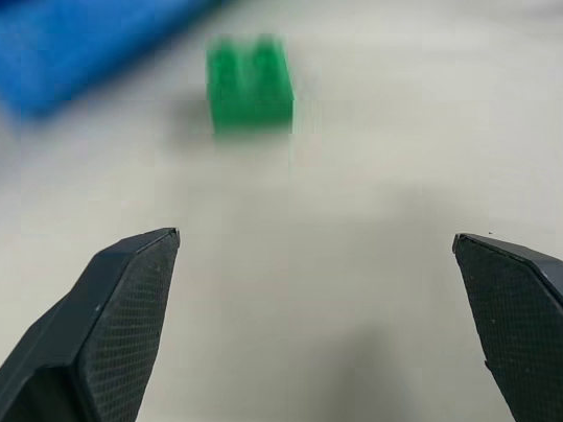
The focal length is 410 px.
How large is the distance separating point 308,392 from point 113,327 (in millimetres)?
62

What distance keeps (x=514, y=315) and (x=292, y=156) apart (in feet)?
0.347

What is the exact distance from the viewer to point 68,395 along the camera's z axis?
2.23 inches

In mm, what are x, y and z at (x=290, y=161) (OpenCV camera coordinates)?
(4, -19, 161)

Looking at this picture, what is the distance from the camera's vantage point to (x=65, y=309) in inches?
2.45

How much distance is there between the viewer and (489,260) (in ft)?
0.278

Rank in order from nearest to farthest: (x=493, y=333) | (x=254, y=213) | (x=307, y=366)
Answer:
(x=493, y=333) → (x=307, y=366) → (x=254, y=213)

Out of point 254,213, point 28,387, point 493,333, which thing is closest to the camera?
point 28,387

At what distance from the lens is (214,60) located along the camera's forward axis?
0.174 metres

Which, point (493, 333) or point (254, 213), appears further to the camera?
point (254, 213)

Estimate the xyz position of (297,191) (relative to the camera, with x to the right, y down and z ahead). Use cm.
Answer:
(0.6, -0.7, 15.2)

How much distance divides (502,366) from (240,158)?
4.59 inches

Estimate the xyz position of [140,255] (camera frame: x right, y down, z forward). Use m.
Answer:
(-0.026, 0.008, 0.076)

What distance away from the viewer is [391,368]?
0.109 metres

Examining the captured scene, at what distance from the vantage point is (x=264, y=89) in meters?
0.162

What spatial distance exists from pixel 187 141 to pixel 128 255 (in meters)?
0.104

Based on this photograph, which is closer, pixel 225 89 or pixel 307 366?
pixel 307 366

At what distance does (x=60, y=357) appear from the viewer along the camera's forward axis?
2.19 inches

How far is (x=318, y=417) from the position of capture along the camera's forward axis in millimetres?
103

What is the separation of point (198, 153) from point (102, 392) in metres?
0.117

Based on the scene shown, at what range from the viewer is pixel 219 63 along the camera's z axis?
173 mm

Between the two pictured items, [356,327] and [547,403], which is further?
[356,327]
